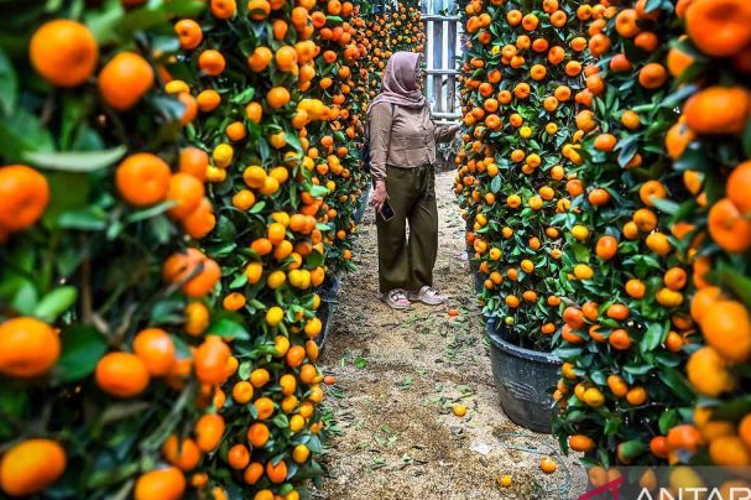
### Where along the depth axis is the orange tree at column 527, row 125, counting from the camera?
2.77 m

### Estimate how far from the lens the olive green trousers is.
3.91 m

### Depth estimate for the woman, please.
3.75 m

